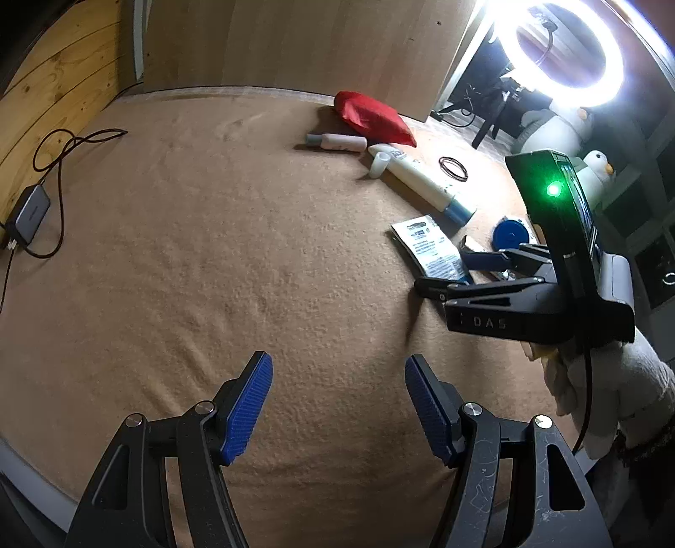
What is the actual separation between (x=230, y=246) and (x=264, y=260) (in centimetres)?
3.1

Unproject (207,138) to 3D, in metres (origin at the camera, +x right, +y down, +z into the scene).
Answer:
(-0.157, -0.178, 0.244)

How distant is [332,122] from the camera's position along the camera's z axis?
31.1cm

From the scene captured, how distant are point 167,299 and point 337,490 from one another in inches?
7.08

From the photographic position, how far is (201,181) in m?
0.214

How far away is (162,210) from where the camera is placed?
190 mm

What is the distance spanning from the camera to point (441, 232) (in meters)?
0.252

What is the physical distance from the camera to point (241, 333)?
16.7 centimetres

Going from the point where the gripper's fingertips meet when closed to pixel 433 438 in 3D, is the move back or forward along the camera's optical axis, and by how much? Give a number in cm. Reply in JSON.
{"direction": "back", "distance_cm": 5.7}

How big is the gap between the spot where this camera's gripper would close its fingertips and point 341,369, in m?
0.049

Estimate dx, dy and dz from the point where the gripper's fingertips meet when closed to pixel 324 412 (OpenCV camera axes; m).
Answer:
(-0.010, 0.048, 0.027)

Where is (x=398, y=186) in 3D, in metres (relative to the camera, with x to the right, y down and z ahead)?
(0.068, -0.116, 0.278)

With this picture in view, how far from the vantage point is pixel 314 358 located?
173 mm

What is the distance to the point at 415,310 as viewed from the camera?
8.28 inches

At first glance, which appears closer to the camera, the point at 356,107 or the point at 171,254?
the point at 171,254

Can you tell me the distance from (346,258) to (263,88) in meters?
0.362

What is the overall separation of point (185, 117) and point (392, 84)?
33.9 centimetres

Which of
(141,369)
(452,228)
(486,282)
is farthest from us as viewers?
(452,228)

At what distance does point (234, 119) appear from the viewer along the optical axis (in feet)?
0.887

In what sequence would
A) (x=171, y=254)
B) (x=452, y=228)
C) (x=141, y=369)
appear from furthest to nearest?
(x=452, y=228), (x=171, y=254), (x=141, y=369)

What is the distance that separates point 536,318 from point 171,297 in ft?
0.769

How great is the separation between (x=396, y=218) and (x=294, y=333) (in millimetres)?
154

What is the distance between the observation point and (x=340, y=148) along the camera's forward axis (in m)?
0.273

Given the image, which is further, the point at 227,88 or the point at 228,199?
the point at 227,88

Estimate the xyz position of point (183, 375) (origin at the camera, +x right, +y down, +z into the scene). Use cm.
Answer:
(-10.3, 5.9, 14.3)

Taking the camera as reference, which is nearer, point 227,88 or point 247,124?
point 247,124

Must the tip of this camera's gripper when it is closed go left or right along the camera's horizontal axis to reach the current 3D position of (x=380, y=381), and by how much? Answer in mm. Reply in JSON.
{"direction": "right", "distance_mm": 30}
